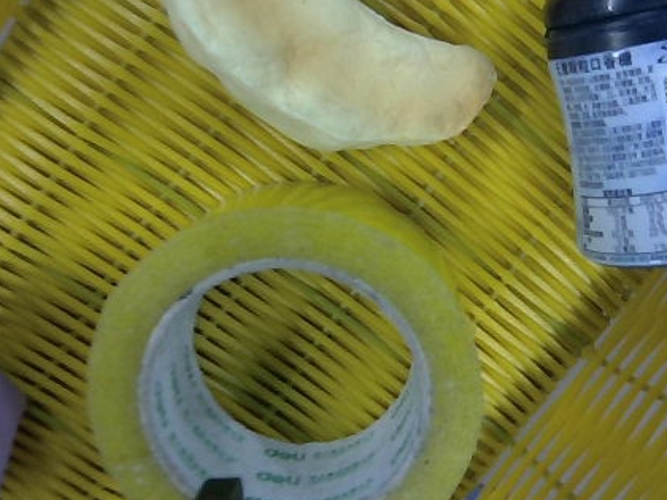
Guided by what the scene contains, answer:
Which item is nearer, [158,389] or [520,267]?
[158,389]

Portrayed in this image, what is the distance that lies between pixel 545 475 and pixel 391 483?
0.064 metres

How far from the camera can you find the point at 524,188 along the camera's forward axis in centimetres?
24.0

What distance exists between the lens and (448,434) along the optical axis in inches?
8.08

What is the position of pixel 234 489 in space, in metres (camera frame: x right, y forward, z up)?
(-0.019, 0.144, -0.046)

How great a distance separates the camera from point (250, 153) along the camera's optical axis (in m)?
0.241

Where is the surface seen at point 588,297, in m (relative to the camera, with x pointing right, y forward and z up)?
(0.088, 0.249, -0.017)

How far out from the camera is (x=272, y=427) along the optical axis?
0.865 feet

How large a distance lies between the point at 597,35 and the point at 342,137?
0.073 metres

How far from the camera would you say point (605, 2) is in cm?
18.1

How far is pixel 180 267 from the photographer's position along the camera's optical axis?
0.200 meters

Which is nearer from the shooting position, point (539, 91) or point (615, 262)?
point (615, 262)

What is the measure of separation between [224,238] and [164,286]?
0.021 meters

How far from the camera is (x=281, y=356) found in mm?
259

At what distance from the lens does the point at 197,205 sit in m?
0.248

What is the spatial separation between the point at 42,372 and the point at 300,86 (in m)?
0.138

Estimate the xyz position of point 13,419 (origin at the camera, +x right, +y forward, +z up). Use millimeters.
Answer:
(-99, 240, -53)

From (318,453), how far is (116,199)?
0.352 ft

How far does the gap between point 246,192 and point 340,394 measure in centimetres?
7.7

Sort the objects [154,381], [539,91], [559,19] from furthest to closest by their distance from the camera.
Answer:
[539,91], [154,381], [559,19]

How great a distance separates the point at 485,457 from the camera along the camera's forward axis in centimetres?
26.3

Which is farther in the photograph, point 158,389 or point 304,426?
point 304,426

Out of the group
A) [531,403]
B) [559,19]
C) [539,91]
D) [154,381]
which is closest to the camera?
[559,19]
